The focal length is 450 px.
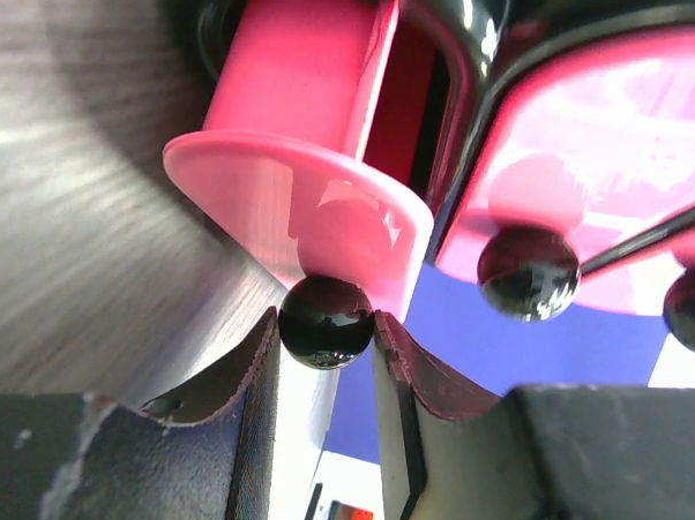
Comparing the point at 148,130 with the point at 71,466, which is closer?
the point at 71,466

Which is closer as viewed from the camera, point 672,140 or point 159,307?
point 672,140

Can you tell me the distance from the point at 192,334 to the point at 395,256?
2.57 inches

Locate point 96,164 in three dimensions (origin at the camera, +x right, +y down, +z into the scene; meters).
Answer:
(-0.044, -0.017, 0.079)

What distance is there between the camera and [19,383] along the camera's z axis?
7.1 centimetres

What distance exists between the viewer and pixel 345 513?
87.8cm

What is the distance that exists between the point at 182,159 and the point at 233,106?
0.045 feet

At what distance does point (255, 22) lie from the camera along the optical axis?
0.251ft

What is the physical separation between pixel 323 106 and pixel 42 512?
6.4cm

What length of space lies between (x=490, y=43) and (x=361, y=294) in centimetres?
8.2

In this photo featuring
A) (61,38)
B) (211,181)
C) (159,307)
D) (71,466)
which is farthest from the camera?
(159,307)

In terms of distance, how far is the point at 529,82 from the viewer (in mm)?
78

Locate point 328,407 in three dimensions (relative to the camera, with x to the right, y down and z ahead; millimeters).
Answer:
(-22, 167, 510)

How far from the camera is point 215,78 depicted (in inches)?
4.05

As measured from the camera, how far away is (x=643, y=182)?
0.339ft

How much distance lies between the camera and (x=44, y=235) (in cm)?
7.0

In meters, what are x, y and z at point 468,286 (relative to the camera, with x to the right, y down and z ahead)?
(0.125, 0.028, 0.474)

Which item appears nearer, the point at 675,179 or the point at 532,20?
the point at 532,20

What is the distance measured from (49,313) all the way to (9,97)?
0.112 ft

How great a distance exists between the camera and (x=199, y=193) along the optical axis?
0.312 feet

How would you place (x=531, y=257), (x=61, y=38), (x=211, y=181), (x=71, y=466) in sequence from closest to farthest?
1. (x=71, y=466)
2. (x=61, y=38)
3. (x=211, y=181)
4. (x=531, y=257)

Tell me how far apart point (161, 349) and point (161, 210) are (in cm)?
3.7

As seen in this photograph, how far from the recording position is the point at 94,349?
88 mm
